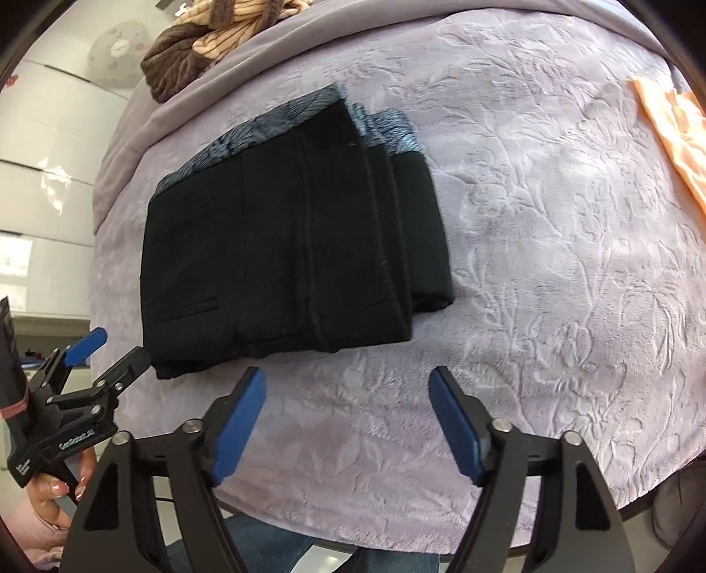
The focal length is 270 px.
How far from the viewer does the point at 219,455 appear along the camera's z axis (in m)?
0.064

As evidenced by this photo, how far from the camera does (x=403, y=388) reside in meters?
0.173

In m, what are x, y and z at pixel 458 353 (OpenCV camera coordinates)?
(0.070, 0.033, 0.159)

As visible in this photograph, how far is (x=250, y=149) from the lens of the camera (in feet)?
0.584

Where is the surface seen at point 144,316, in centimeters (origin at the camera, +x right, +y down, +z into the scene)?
(-19.6, 1.5, 20.8)

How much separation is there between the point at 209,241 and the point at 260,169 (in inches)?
2.60

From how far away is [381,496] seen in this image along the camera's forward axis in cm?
16.5

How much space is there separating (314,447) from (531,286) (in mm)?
197

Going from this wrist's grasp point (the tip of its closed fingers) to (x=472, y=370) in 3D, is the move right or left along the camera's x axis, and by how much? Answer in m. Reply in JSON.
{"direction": "right", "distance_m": 0.079}

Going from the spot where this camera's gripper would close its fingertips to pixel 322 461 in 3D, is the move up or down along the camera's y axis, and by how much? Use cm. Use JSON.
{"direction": "down", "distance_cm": 9.1}

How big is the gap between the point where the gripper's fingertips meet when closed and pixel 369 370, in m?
0.058

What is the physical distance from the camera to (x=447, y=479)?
15.1 centimetres

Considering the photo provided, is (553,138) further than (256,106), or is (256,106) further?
(256,106)

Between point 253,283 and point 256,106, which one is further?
point 256,106

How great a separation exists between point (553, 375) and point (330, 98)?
232 mm

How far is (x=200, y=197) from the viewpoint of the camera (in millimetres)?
192

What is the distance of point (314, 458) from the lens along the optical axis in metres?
0.192

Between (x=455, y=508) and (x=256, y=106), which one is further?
(x=256, y=106)

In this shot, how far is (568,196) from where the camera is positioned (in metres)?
0.135

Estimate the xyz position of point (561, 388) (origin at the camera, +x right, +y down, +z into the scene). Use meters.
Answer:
(0.140, 0.057, 0.128)

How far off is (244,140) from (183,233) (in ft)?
0.306

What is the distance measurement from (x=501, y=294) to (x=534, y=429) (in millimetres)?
96

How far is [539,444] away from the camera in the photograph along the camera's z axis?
0.060 meters

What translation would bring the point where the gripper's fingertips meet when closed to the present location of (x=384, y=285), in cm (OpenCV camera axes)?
(1.7, -4.4, 0.1)

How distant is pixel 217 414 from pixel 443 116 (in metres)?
0.256
